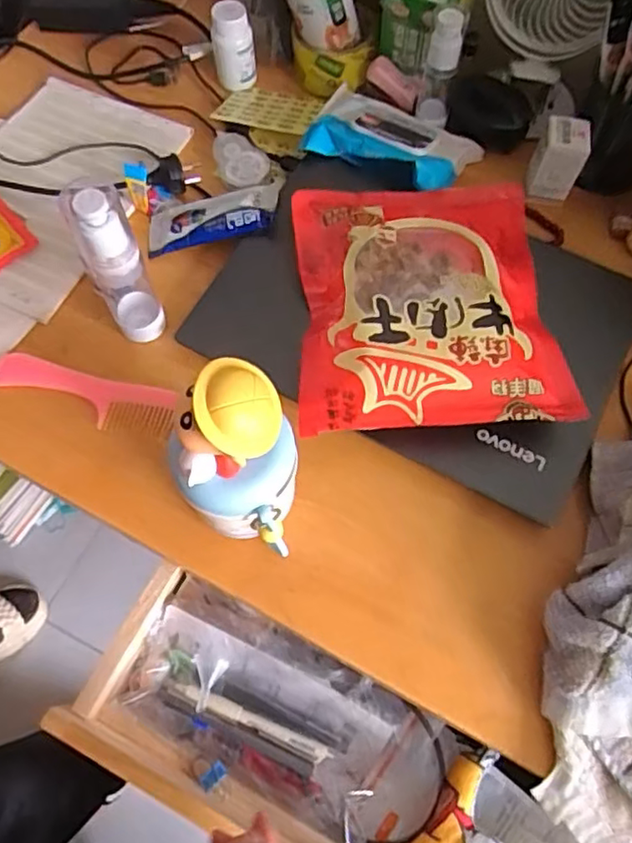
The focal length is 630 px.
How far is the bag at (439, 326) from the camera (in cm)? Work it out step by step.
Edge pixels: (298, 404), (585, 404)
True size ≈ 24.0 cm
Apparent size = 585 − 298 = 287 px
Depth = focal length × true size / apparent size = 630 × 24.0 / 287 = 52.7 cm
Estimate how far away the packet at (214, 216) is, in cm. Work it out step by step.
Edge pixels: (148, 234), (278, 202)
True size ≈ 12.3 cm
Apparent size = √((278 − 148)² + (234 − 202)²) = 134 px
Depth = focal length × true size / apparent size = 630 × 12.3 / 134 = 57.8 cm
